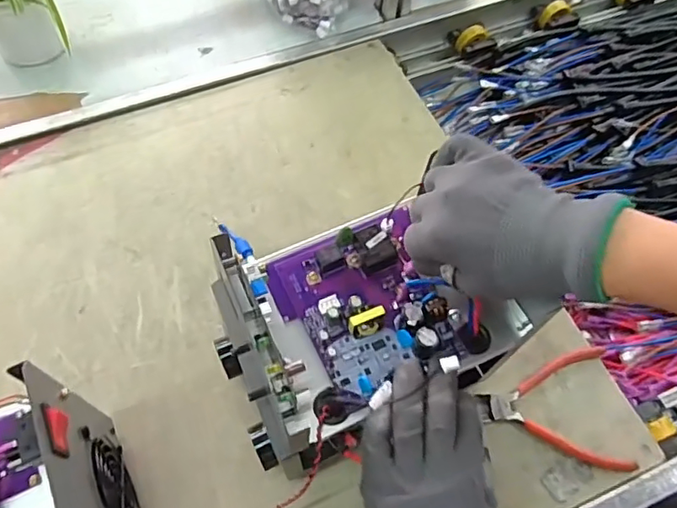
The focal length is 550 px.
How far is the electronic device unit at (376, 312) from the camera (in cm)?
41.4
